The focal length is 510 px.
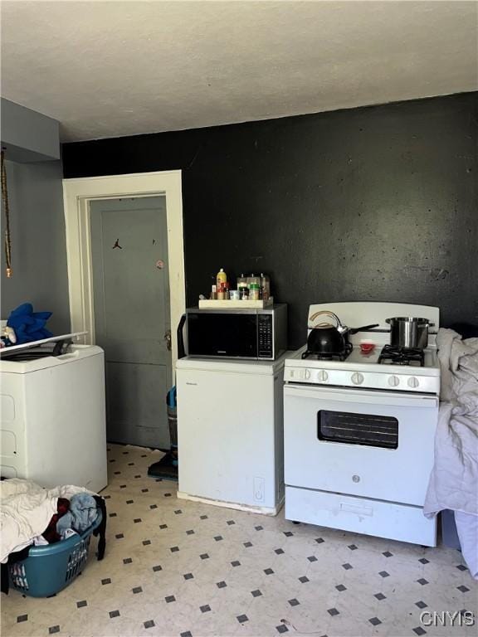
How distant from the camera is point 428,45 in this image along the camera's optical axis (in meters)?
2.10

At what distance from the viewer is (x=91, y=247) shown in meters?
3.79

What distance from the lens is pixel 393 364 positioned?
2451mm

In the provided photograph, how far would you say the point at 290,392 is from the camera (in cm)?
260

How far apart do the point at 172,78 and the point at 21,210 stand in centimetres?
141

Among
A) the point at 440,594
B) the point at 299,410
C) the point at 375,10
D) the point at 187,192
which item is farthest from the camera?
the point at 187,192

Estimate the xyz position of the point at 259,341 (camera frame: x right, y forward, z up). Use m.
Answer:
(0.11, 2.87, -0.13)

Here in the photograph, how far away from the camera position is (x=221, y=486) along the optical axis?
2.94m

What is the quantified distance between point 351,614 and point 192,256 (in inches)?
88.1

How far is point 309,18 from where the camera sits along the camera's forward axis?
1.85m

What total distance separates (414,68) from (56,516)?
2559 mm

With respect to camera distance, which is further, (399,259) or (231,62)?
(399,259)

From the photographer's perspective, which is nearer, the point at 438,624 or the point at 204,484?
the point at 438,624

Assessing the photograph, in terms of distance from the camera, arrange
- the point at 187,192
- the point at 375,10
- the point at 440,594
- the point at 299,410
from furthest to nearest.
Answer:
the point at 187,192
the point at 299,410
the point at 440,594
the point at 375,10

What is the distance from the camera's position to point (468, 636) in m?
1.92

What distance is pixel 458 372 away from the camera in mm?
2514

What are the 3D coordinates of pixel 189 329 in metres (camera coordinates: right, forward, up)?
(-0.29, 3.02, -0.07)

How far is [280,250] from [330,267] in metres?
0.33

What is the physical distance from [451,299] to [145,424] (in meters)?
2.31

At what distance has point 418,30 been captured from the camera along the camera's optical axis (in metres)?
1.96

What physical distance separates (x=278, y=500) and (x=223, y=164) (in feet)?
6.82

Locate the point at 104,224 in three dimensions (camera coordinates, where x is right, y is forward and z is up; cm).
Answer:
(-98, 374, 69)

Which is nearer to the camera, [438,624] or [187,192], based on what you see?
[438,624]
